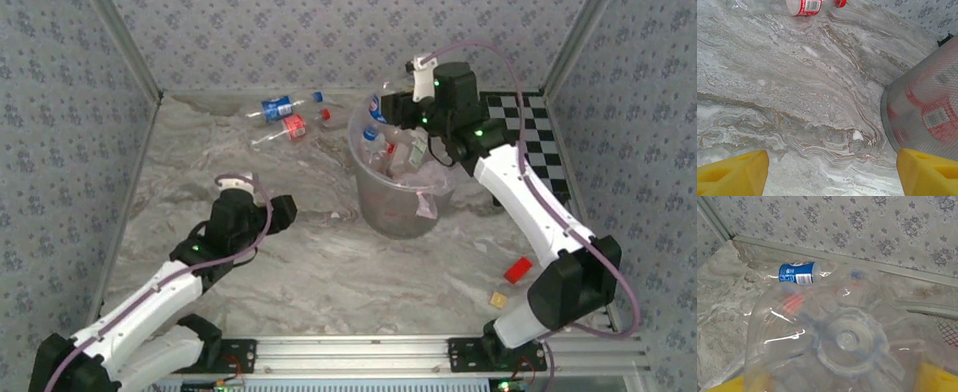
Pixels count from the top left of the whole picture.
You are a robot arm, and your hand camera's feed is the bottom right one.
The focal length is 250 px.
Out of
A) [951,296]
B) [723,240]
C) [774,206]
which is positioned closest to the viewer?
[951,296]

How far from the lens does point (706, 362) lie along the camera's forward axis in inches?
20.17

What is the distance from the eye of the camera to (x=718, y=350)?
52.4 centimetres

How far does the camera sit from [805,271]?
1.692ft

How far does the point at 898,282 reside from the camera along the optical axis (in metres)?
0.507

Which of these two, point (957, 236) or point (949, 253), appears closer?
point (957, 236)

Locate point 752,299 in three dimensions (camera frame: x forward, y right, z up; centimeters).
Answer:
(58.9, -17.5, -1.2)

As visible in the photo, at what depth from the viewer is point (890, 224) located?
47.5cm

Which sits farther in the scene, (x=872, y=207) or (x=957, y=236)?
(x=872, y=207)

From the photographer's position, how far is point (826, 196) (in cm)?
50.1

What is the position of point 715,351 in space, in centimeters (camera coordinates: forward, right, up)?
(52.2, -23.1, -12.0)

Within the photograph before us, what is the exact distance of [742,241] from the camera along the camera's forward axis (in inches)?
29.76

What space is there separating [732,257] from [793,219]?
0.230m

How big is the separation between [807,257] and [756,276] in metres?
0.139

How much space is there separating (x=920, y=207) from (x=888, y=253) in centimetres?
14.2

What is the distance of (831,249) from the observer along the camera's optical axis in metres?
0.630

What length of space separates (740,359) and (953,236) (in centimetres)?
46.3
